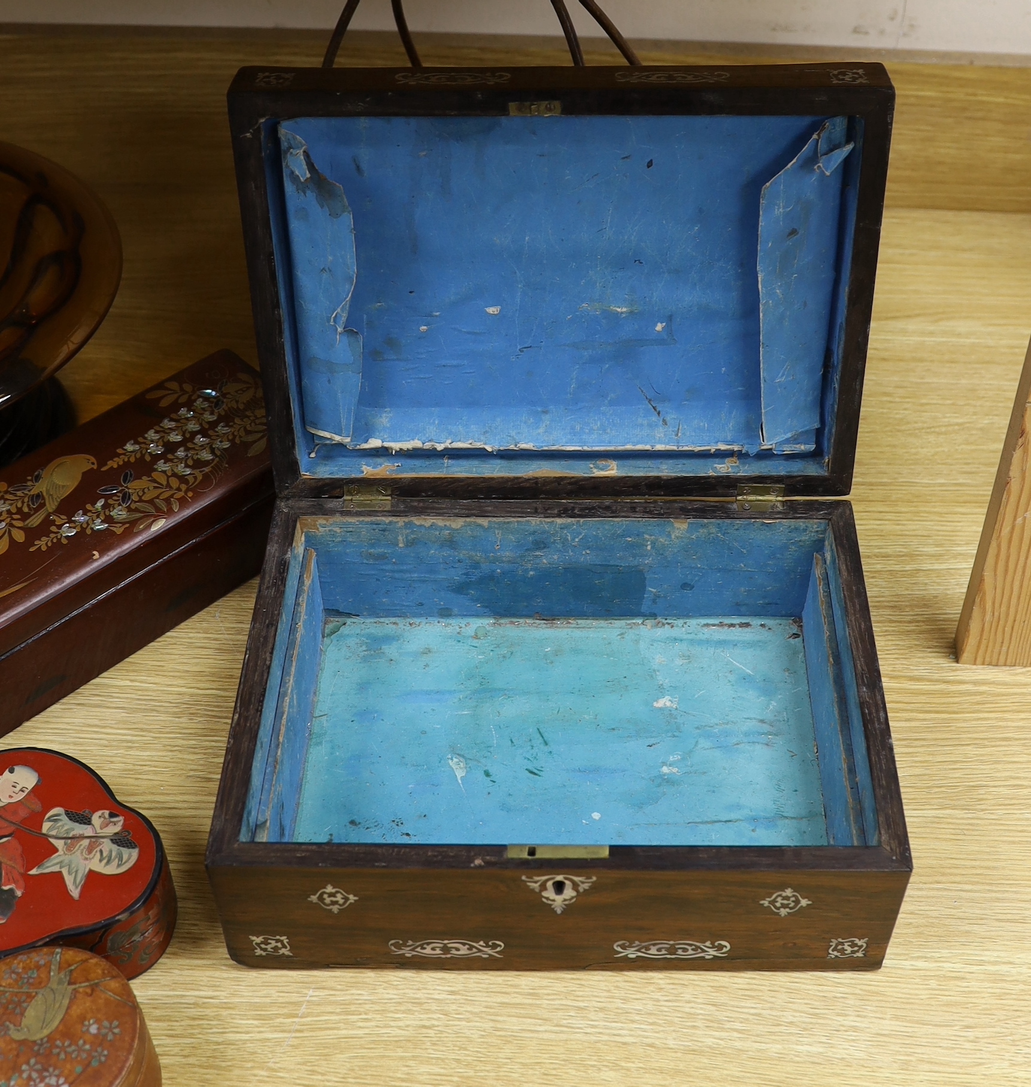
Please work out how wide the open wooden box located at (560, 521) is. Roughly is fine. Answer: My estimate is 11 in.
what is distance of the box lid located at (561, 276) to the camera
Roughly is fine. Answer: Roughly 37 in.
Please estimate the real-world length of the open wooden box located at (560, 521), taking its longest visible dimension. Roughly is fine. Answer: Around 17 in long.
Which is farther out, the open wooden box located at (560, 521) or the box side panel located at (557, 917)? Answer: The open wooden box is the farther one.
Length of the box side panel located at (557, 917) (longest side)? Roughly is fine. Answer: Looks like 11 in.
